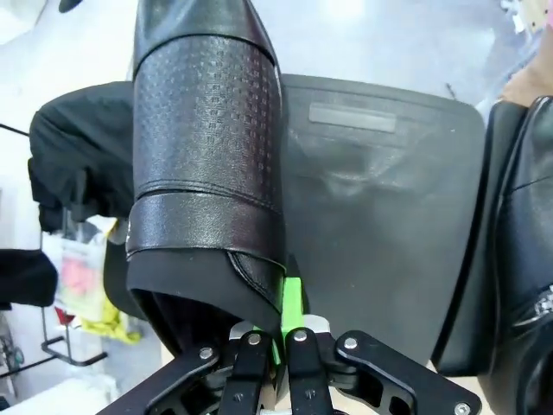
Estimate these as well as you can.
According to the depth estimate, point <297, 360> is nine centimetres from the camera.
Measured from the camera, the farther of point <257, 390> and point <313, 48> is point <313, 48>.
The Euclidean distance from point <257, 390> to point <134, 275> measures six centimetres.
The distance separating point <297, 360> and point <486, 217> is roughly twenty centimetres.
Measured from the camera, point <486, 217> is twenty-one centimetres away.
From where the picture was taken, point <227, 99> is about twelve centimetres away.
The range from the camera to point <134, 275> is ten centimetres.
